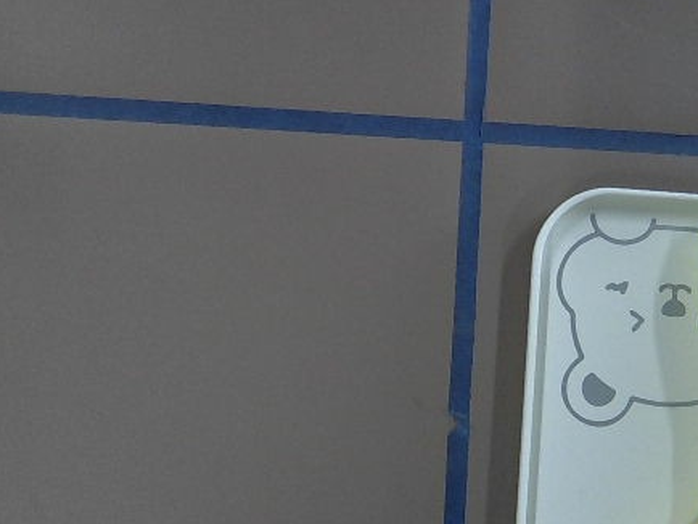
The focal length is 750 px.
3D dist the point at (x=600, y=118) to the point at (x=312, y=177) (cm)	13.8
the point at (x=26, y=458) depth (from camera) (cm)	34.0
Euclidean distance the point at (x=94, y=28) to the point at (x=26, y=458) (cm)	19.6
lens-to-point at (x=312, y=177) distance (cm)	34.4
